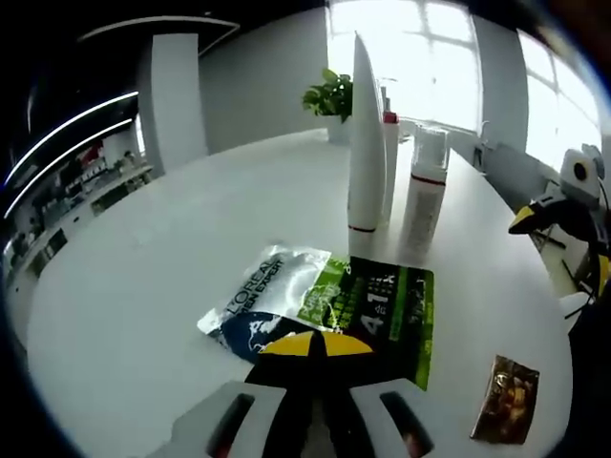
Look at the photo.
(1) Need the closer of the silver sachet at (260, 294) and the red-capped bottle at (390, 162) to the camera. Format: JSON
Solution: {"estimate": "silver sachet"}
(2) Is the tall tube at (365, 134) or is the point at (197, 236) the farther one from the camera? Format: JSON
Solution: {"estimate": "point at (197, 236)"}
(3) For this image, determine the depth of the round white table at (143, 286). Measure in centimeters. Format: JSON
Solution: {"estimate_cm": 15.8}
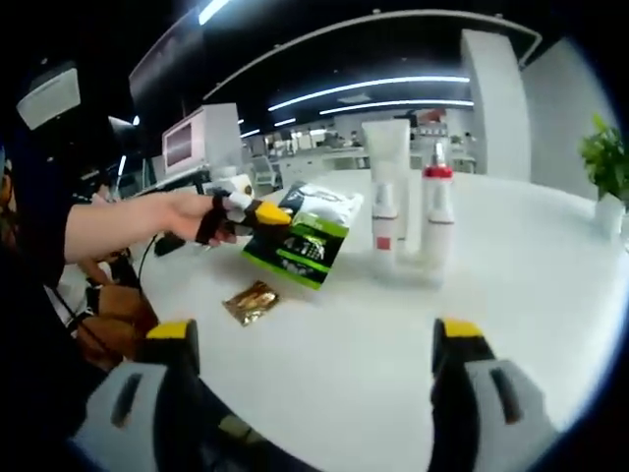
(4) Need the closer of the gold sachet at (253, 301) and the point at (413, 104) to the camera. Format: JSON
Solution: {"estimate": "gold sachet at (253, 301)"}
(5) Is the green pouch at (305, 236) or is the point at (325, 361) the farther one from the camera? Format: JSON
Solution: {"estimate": "green pouch at (305, 236)"}
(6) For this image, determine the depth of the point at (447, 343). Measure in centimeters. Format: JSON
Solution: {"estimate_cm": 6.9}
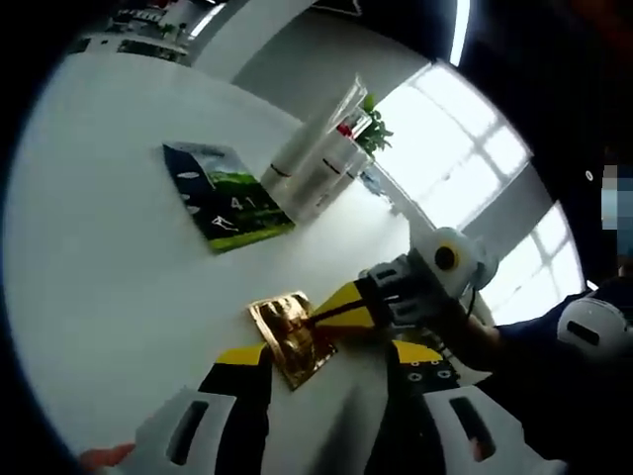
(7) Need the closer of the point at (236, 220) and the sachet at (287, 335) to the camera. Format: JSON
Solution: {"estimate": "sachet at (287, 335)"}
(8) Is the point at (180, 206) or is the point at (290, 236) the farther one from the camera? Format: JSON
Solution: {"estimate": "point at (290, 236)"}
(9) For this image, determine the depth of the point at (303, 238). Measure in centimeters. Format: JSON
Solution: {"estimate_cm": 24.4}
